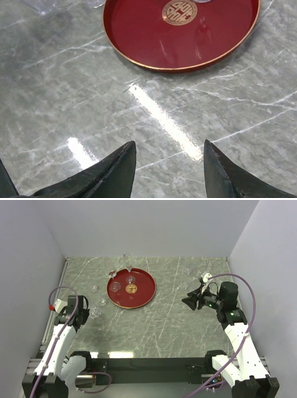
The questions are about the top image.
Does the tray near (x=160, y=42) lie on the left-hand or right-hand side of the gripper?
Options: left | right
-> left
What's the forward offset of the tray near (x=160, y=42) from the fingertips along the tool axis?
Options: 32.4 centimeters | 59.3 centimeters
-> 32.4 centimeters
